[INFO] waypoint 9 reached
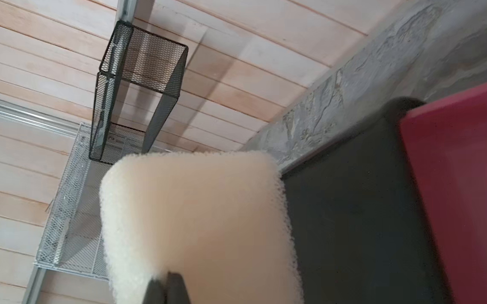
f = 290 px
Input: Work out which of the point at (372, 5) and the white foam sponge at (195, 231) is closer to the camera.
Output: The nearer to the camera, of the point at (372, 5) and the white foam sponge at (195, 231), is the white foam sponge at (195, 231).
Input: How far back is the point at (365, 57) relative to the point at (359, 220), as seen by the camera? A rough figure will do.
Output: The front-to-back separation from the point at (359, 220) back to the point at (365, 57) is 12 inches.
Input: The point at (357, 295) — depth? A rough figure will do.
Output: The camera is separated from the point at (357, 295) by 7 inches.
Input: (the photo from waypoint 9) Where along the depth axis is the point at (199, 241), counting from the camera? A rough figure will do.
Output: The point at (199, 241) appears at a camera distance of 4 inches.
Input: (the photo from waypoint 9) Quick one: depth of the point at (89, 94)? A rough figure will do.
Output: Measured from the camera, the point at (89, 94) is 26 inches away.
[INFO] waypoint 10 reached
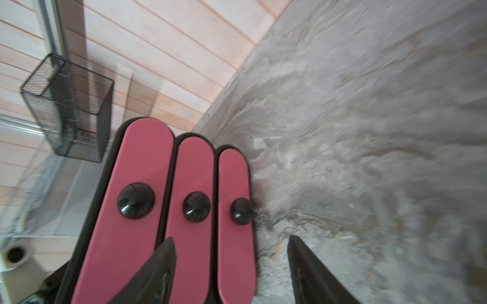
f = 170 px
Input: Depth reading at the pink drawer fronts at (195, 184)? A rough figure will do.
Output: From the lens, the pink drawer fronts at (195, 184) is about 8 inches away.
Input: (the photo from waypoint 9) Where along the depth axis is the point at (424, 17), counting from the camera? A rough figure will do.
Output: The depth of the point at (424, 17) is 17 inches.
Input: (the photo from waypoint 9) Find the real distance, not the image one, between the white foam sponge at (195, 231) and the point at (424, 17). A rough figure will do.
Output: As the crow flies, the white foam sponge at (195, 231) to the point at (424, 17) is 18 inches.
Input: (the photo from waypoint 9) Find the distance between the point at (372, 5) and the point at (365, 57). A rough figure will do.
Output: Measured in 3D, the distance from the point at (372, 5) to the point at (365, 57) is 3 inches.
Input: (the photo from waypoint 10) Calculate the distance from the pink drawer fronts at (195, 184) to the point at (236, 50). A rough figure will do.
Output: The 3D distance between the pink drawer fronts at (195, 184) and the point at (236, 50) comes to 14 inches.
